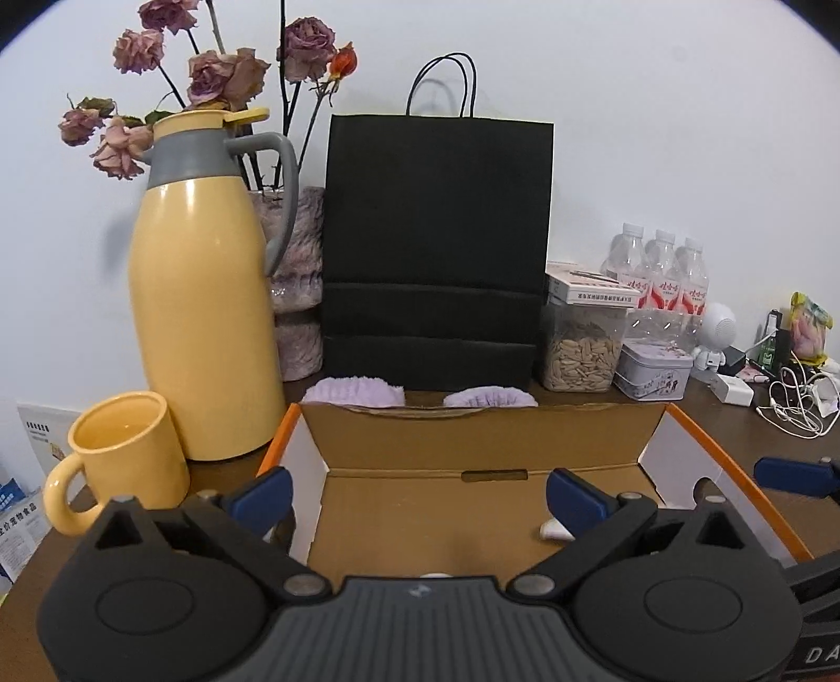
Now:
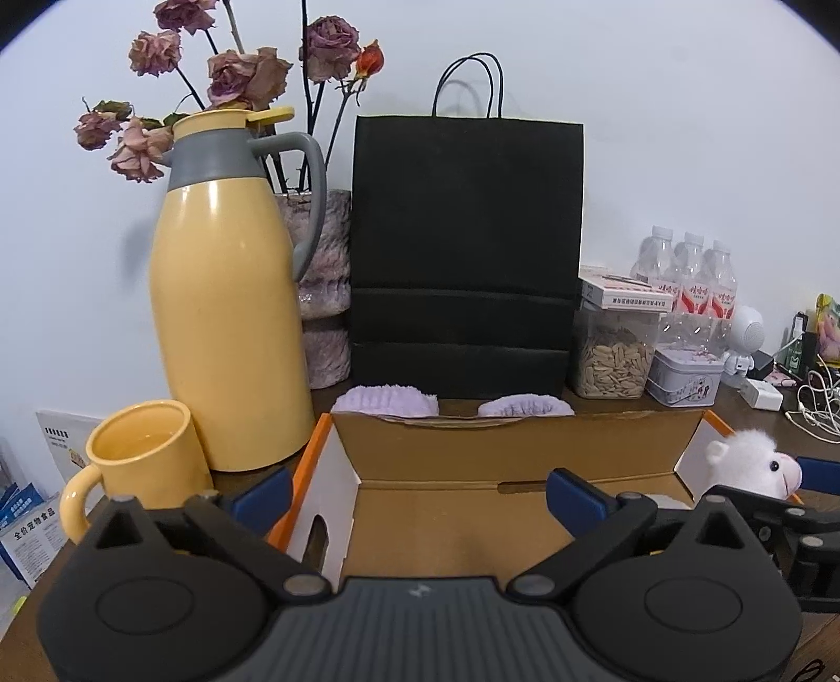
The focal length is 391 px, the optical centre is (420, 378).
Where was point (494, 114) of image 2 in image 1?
[466, 113]
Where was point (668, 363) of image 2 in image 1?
[635, 358]
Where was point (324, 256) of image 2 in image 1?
[297, 251]
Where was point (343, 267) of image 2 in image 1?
[315, 262]
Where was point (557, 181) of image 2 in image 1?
[525, 179]
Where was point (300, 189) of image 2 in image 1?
[274, 186]
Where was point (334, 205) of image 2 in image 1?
[308, 201]
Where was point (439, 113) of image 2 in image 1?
[412, 112]
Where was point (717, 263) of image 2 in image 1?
[688, 261]
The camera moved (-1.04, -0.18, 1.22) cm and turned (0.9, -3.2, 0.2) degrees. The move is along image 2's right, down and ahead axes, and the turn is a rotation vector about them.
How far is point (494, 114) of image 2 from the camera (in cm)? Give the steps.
Same point in image 1: (466, 113)
Lens distortion: too large to triangulate
Depth by eye ~ 42.4 cm
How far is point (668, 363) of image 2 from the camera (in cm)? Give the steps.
Same point in image 1: (635, 358)
Lens distortion: too large to triangulate
Depth by eye ~ 42.6 cm
